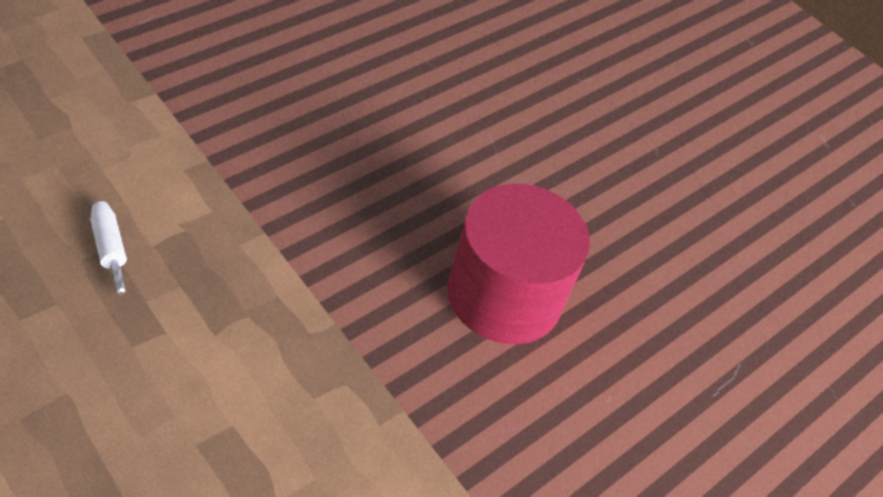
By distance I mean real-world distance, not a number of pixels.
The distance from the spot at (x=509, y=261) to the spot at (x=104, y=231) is 18.0 cm.
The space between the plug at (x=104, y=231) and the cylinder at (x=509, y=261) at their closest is 14.4 cm.
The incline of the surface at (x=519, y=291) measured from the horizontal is 90°.
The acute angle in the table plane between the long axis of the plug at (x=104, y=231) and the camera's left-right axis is 68°.
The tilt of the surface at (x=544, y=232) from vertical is 90°.
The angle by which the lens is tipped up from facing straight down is 39°.
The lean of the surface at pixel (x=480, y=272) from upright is 0°.
